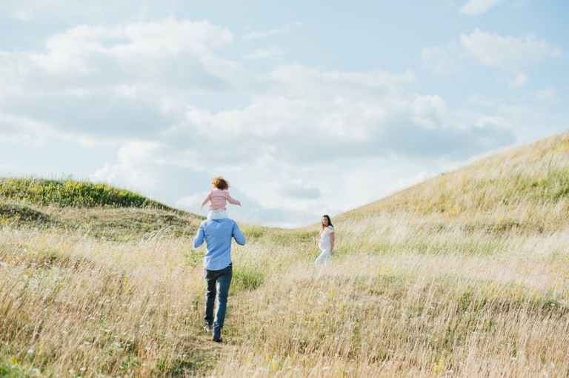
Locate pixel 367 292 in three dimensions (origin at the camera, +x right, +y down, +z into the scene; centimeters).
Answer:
(170, 210, 833)

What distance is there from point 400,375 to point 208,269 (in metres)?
3.16

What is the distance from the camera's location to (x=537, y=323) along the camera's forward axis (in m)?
7.25

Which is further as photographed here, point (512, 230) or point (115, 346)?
point (512, 230)

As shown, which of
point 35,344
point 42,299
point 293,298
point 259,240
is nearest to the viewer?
point 35,344

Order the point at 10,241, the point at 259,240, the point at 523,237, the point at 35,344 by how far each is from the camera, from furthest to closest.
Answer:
the point at 259,240, the point at 523,237, the point at 10,241, the point at 35,344

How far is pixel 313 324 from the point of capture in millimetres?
6742

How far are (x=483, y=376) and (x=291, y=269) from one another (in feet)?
18.0

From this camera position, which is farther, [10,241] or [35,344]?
[10,241]

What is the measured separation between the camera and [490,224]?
18.5 metres

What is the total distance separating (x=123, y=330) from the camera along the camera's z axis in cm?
580

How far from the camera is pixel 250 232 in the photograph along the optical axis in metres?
21.2

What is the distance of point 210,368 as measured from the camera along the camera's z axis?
220 inches

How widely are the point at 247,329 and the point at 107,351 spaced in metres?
2.42

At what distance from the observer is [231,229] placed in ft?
21.4

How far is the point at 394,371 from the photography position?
211 inches

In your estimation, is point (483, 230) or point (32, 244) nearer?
point (32, 244)

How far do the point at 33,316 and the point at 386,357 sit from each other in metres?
4.88

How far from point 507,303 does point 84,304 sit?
25.5 feet

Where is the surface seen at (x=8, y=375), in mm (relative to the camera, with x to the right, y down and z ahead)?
(-2728, 1842, 4047)

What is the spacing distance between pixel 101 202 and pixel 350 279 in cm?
1897

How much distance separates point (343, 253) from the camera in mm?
16000

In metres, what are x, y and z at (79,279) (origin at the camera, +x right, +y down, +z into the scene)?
(-3.60, 1.60, 7.20)
